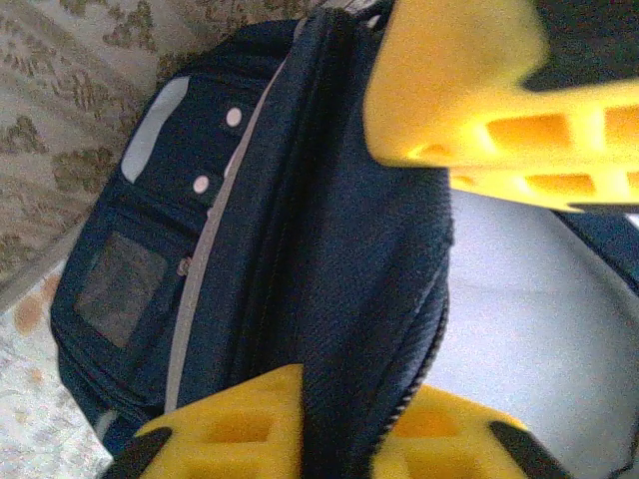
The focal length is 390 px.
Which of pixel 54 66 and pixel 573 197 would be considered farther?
pixel 54 66

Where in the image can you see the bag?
(328, 230)

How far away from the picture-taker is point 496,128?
5.2 cm

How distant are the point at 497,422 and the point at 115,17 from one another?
14.78 inches

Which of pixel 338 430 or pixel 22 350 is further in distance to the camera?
pixel 22 350

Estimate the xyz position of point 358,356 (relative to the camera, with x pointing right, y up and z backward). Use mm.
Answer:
(6, -20, -68)

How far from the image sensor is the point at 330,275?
0.078 m

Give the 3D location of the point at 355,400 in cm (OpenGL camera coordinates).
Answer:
(0.5, -2.7, -6.5)

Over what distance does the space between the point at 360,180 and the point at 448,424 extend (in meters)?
0.048

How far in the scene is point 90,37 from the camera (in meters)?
0.308

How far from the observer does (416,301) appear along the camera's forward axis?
0.061 m

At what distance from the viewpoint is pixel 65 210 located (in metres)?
0.427

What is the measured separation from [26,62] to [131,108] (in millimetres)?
91

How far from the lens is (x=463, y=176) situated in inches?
2.65

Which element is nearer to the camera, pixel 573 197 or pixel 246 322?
pixel 573 197

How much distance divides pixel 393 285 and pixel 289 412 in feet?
0.095

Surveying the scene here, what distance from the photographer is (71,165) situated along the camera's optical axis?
38.7 centimetres

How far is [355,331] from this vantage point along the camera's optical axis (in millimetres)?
70
